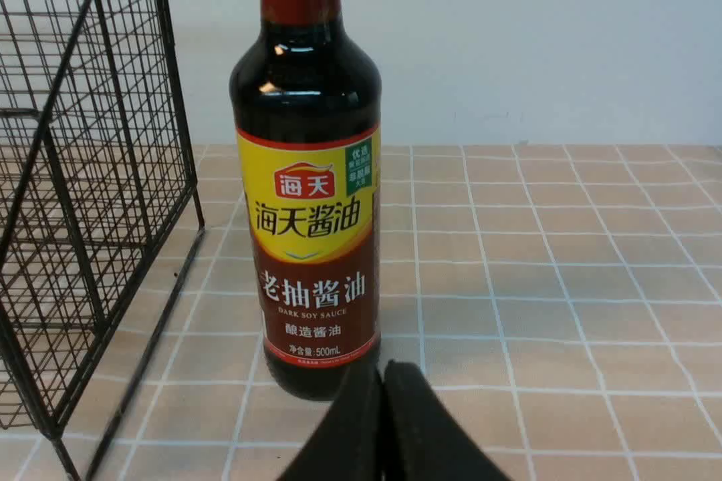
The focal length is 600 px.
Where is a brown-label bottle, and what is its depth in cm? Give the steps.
Pixel: (311, 267)
Edges: (246, 200), (380, 200)
Apparent size = 380 - 246 = 134 px
True size: about 6.1 cm
Depth = focal length * true size / apparent size = 600 * 6.1 / 134 = 27.3 cm
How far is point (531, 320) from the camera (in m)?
0.40
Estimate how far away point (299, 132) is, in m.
0.24
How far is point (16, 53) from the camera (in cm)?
59.4
